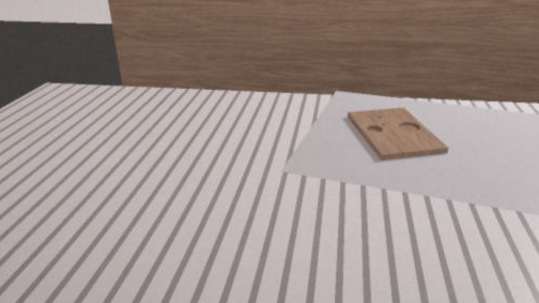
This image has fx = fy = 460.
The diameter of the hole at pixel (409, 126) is 3.7 centimetres.
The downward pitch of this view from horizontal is 28°.
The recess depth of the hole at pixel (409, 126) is 0.5 centimetres.
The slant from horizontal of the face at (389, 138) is 0°.
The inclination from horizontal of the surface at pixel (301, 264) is 0°.
